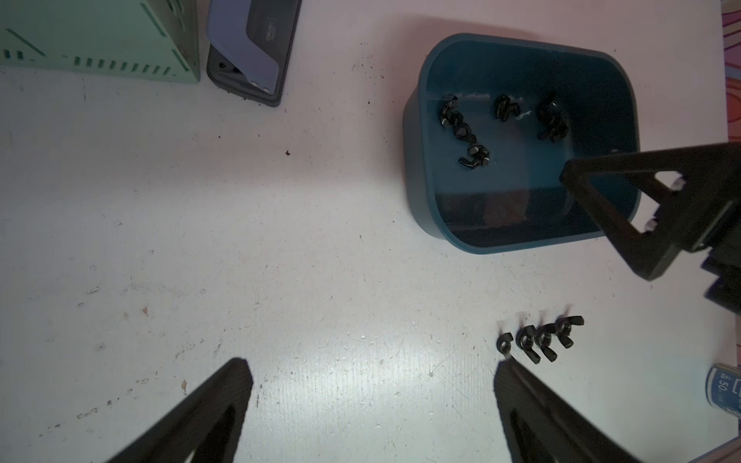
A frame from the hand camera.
| fingertip distance (the dark teal storage box at (x=500, y=208)) | 10 in |
